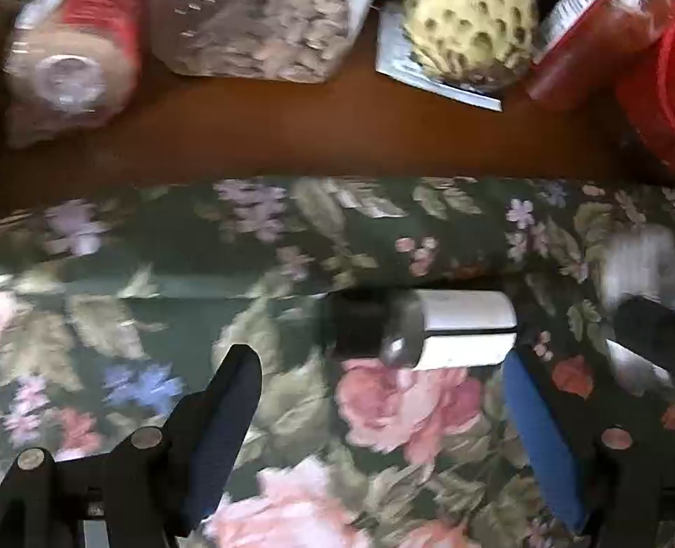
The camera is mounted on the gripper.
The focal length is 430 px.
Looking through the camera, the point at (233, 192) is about 14 centimetres away.
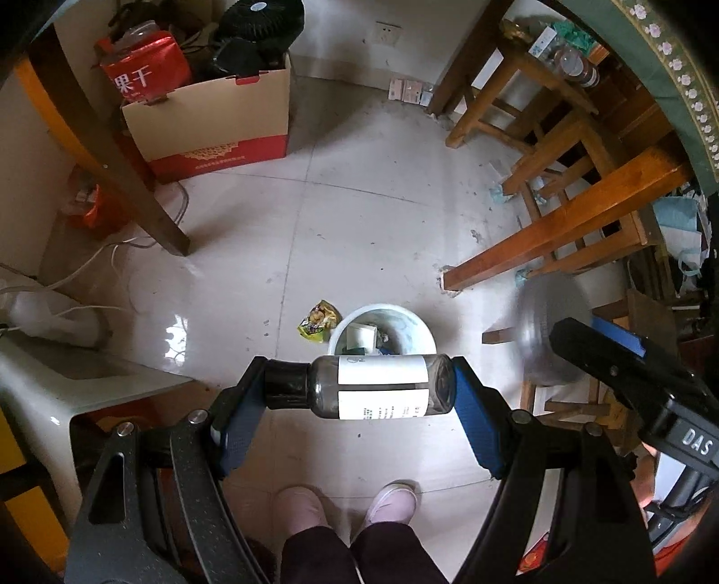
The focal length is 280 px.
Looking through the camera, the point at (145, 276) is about 52 centimetres away.
